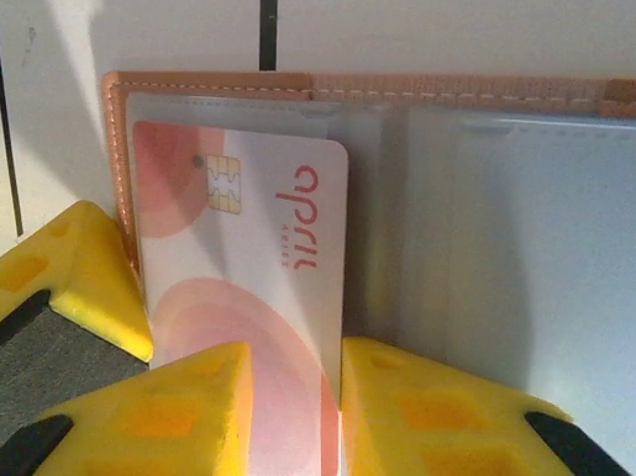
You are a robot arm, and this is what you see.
Based on the wrist camera, what up or down move of the end effector aligns it with the pink-white card located at [246, 242]?
up: 0.8 inches
how much do we shift the wrist sideways to center the fingers on the open card holder located at [505, 254]
[A] right: 1.2 inches [B] left: 1.2 inches
A
Give the lateral move that would center the gripper on the pink-white card located at [246, 242].
left: 0.4 inches
